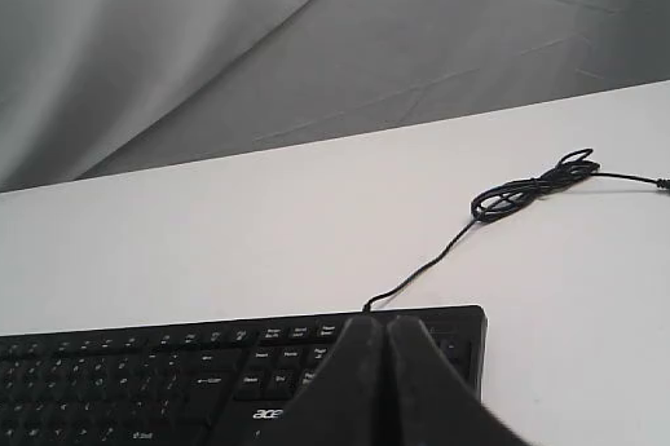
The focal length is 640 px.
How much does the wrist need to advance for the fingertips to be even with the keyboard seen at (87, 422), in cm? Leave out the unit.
22.2

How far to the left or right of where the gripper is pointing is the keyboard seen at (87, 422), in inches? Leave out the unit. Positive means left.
6.8

